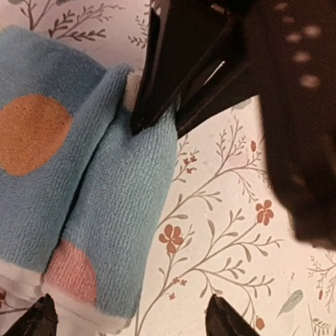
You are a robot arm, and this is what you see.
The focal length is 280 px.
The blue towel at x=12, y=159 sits 9 centimeters from the gripper's fingertips.
